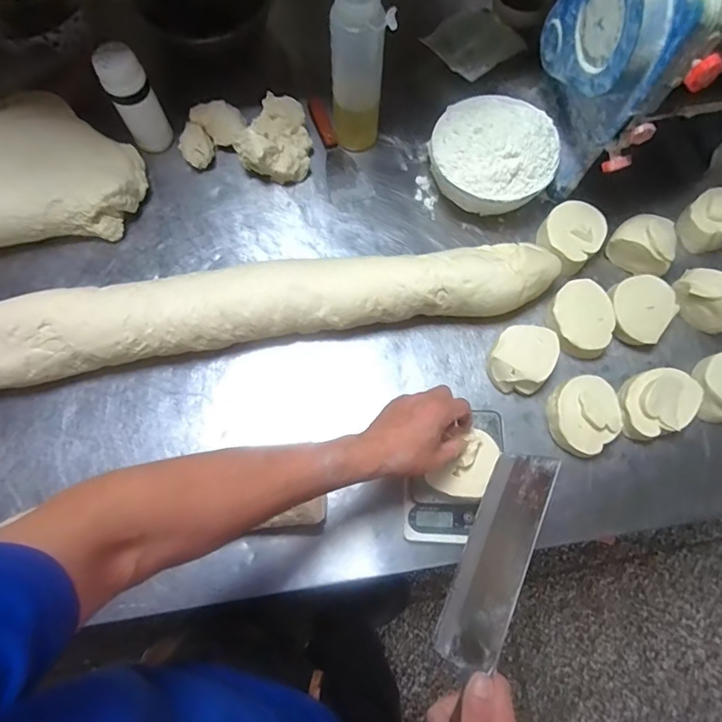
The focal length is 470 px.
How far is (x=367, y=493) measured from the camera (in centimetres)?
65.1

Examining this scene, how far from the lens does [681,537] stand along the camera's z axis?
4.707 ft

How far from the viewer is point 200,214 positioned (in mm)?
780

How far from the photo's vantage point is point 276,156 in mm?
746

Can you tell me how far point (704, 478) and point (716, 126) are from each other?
1.781 ft

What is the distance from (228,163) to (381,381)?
450 millimetres

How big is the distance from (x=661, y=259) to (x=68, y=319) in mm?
839

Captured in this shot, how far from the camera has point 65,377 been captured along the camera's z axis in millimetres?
673

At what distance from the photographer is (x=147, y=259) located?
743mm

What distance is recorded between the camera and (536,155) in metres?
0.698

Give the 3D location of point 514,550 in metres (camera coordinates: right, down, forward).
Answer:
(0.147, 0.181, 0.453)

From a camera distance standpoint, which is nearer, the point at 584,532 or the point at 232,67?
the point at 584,532

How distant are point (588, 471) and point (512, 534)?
0.266 meters

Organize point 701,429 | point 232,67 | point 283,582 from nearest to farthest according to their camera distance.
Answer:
point 283,582 < point 701,429 < point 232,67

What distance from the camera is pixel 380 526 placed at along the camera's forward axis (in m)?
0.640

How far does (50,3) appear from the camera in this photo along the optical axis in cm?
83.1

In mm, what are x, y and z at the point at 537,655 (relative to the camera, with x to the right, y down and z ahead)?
(502, 836, 1345)

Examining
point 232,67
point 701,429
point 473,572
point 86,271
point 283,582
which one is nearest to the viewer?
point 473,572

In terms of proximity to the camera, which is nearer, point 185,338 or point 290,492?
point 290,492

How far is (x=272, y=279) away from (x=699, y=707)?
1689 millimetres

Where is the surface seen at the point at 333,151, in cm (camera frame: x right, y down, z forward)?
(-4.7, -35.9, 81.0)

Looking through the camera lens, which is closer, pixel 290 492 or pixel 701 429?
pixel 290 492

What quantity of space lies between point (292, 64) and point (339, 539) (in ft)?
2.842
